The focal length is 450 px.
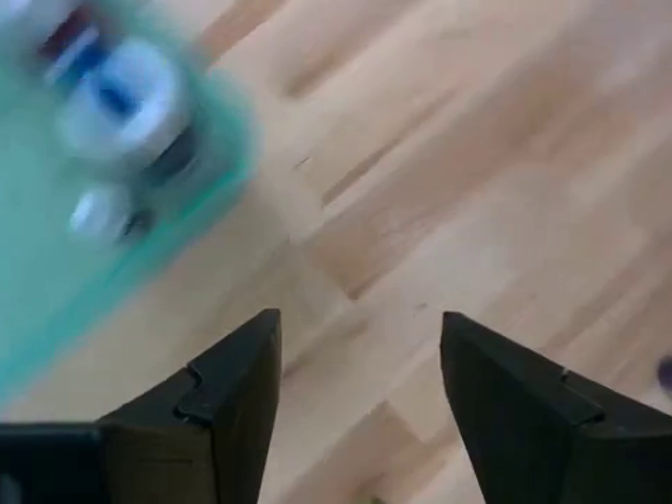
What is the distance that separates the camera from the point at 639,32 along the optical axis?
242mm

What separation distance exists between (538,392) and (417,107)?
190mm

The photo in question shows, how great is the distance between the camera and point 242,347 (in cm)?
8.4

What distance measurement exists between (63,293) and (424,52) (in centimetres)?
21.4

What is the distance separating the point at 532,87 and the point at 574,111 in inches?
0.99

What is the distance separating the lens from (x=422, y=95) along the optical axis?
23.2cm

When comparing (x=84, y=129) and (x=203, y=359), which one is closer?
(x=203, y=359)

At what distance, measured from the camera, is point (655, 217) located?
0.235m

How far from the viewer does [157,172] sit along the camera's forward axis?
143mm

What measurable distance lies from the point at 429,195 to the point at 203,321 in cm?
12.6

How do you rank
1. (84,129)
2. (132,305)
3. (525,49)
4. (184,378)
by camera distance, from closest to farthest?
(184,378)
(84,129)
(132,305)
(525,49)

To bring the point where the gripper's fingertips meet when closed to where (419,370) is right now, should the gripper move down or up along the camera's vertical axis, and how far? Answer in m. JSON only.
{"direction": "down", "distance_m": 0.038}

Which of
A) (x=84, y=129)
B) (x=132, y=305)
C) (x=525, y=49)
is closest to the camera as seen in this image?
(x=84, y=129)

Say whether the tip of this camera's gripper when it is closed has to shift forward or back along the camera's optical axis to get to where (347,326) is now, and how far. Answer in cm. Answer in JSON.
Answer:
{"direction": "forward", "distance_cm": 11.0}

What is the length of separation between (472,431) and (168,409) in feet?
0.185

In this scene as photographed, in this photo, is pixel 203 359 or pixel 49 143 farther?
pixel 49 143

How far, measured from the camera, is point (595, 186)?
0.769ft

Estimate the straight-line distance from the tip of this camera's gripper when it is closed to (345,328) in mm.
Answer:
112

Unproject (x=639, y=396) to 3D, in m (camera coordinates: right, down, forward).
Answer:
(0.152, 0.073, 0.228)

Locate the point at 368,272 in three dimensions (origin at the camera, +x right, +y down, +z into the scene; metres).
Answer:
(0.016, 0.010, 0.223)

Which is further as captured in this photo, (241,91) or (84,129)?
(241,91)

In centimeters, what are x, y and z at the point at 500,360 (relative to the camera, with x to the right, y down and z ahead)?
(2.8, 1.9, 7.8)

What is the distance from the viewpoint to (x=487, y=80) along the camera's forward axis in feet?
0.770

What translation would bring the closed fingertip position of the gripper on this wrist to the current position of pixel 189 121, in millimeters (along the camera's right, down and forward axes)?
(-53, -61, 30)

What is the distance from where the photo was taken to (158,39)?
0.223 meters

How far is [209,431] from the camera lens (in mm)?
60

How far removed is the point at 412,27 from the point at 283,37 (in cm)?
6.6
